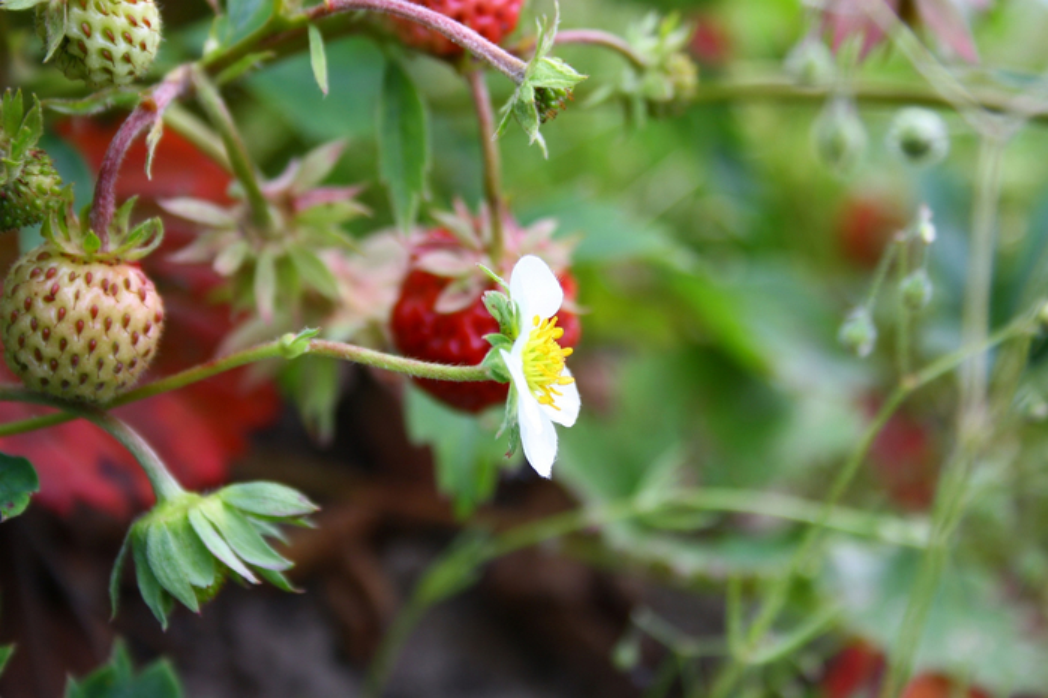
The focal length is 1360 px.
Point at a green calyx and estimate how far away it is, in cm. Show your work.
Location: (209, 544)
Endpoints: (110, 586), (312, 504)
Size in pixels = sqrt((312 - 110)^2 + (586 - 504)^2) = 218 px
True size: about 1.5 cm
Distance from the camera = focal length * true size / size in pixels = 1360 * 1.5 / 218 = 9.4 cm
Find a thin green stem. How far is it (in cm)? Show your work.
Location: (489, 164)
Endpoints: (479, 71), (498, 267)
Size in pixels = sqrt((498 - 479)^2 + (267 - 71)^2) = 197 px
True size: about 1.5 cm
Distance from the camera = focal length * true size / size in pixels = 1360 * 1.5 / 197 = 10.4 cm
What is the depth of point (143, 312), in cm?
9.1
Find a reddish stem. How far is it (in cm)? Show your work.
Location: (122, 147)
Endpoints: (92, 229), (180, 71)
Size in pixels = sqrt((180 - 92)^2 + (229 - 71)^2) = 181 px
True size: about 1.2 cm
Distance from the camera = focal length * true size / size in pixels = 1360 * 1.2 / 181 = 9.0 cm
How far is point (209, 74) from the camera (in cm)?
10.5
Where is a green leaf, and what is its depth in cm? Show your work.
Location: (402, 144)
Endpoints: (396, 62), (408, 229)
Size in pixels = sqrt((408 - 396)^2 + (229 - 62)^2) = 167 px
True size: about 1.4 cm
Distance from the camera = focal length * true size / size in pixels = 1360 * 1.4 / 167 = 11.4 cm
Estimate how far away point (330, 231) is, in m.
0.115
